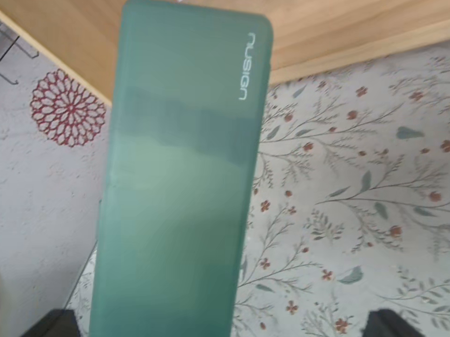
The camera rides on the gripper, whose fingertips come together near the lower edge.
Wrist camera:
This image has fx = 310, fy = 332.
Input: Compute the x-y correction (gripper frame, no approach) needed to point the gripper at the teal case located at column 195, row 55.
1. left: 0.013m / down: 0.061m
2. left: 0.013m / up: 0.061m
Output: 2
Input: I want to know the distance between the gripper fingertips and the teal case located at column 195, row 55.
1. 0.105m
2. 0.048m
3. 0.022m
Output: 1
